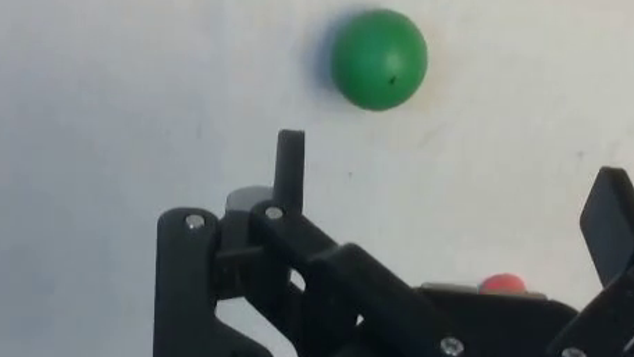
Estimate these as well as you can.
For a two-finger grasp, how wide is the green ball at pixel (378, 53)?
Approximately 0.043 m
